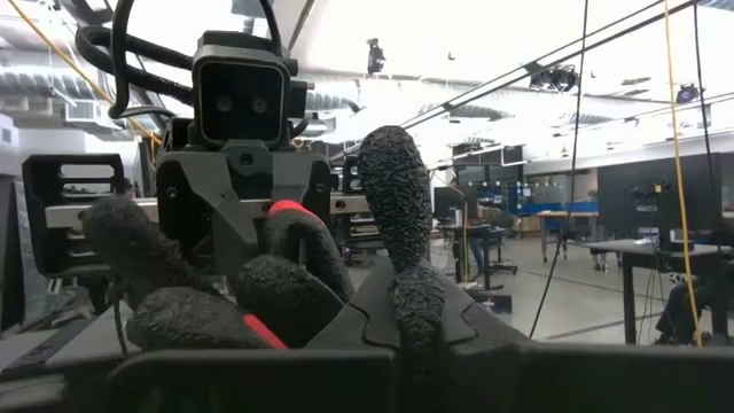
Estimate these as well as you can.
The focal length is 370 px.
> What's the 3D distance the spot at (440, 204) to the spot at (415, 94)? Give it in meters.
It comes to 1.504 m.
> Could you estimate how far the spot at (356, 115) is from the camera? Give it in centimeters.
It's 523.0 cm away.
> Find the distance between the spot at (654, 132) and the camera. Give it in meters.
That's 4.808 m.
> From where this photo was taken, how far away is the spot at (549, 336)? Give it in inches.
134.1 in from the camera.
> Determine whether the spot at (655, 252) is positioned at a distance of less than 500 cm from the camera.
Yes
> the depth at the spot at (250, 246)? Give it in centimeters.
12.5 cm, roughly.
